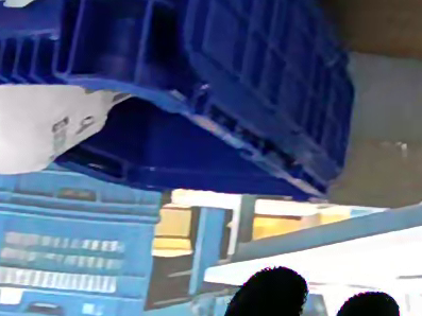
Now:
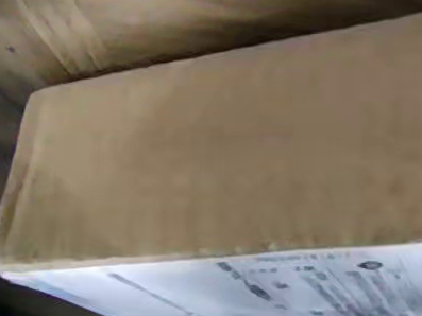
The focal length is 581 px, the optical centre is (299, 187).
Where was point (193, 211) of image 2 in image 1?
out of view
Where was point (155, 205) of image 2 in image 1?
out of view
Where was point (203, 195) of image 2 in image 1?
out of view
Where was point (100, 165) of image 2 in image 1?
out of view
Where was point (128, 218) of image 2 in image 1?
out of view
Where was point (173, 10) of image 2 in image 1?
out of view
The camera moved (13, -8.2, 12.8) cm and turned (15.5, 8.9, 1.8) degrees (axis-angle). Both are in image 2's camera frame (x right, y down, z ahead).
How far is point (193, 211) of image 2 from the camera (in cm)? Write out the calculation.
Same point in image 1: out of view, so can't triangulate
Estimated depth ≈ 9.6 cm
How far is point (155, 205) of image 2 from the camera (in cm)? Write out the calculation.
Same point in image 1: out of view, so can't triangulate
Estimated depth ≈ 9.8 cm
